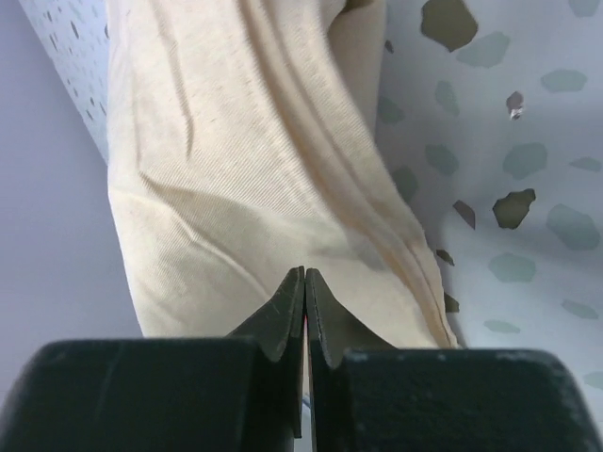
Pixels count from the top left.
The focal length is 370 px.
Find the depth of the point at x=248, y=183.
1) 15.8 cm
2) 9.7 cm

1) 15.8 cm

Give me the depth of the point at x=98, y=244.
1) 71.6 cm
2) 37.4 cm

1) 71.6 cm

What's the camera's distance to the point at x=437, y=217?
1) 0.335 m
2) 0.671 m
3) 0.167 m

3) 0.167 m

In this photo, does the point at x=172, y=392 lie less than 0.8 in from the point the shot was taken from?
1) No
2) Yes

1) No

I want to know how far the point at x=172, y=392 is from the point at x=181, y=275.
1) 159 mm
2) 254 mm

1) 159 mm

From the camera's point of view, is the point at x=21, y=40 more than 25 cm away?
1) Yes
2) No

1) Yes

